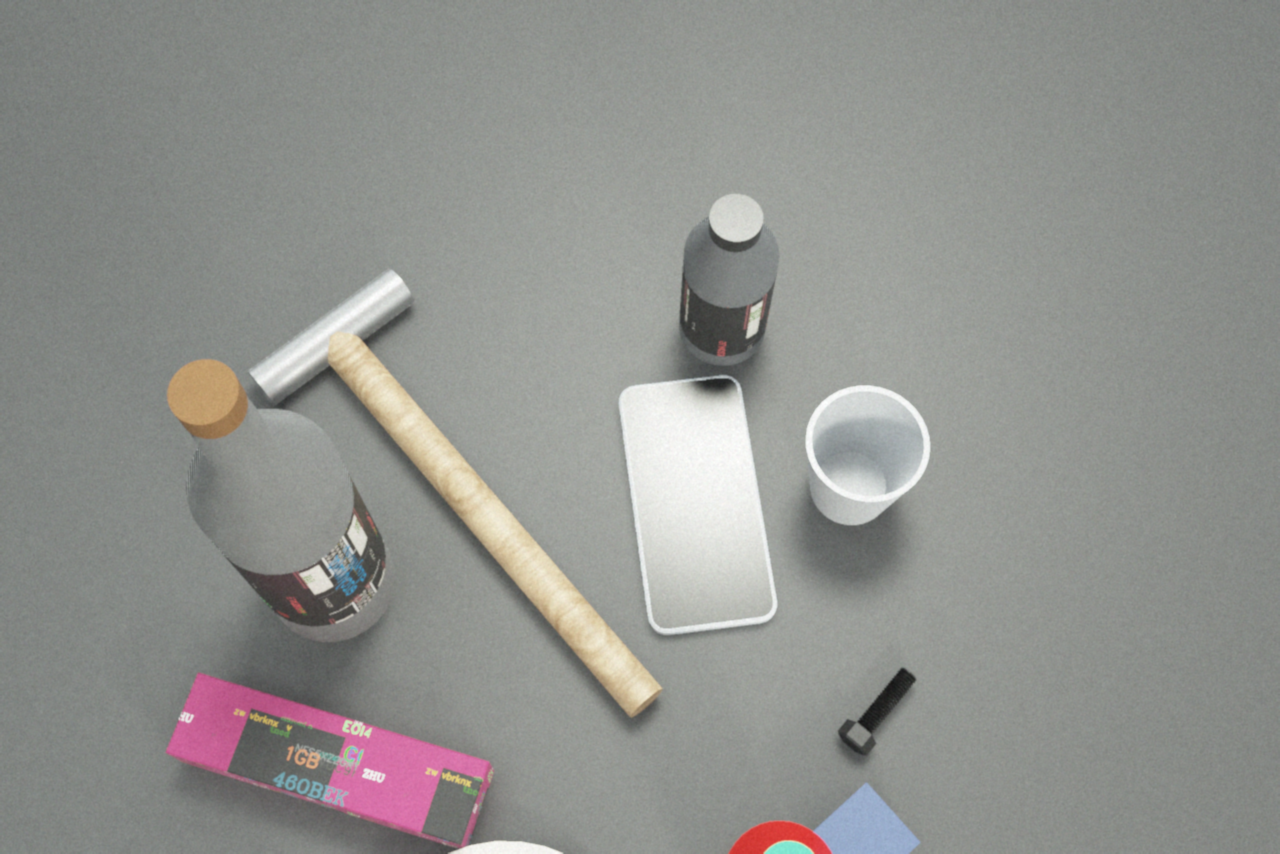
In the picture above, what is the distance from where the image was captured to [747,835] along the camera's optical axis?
779 mm

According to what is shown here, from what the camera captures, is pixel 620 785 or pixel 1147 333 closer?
pixel 620 785

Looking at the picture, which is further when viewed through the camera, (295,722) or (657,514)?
(657,514)

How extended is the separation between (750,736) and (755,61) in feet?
1.52

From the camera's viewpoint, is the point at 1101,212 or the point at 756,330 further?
the point at 1101,212

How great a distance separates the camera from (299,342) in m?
0.96

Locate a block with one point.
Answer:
[866,827]

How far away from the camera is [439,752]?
85.8cm

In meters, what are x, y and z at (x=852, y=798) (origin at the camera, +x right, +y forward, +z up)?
(0.117, 0.844, -0.204)

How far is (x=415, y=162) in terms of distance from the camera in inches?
40.70

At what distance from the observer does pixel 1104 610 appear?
3.037 ft

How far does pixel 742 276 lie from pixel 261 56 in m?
0.41

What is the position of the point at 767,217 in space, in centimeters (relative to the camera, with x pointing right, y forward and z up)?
(8.5, 102.0, 13.9)

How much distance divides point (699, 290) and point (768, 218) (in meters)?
0.15

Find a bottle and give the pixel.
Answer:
(281, 507)

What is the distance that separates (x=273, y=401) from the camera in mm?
955

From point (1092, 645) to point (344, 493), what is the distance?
45.5cm

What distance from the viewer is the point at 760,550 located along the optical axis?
3.050 feet

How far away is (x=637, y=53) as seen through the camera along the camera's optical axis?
3.496ft
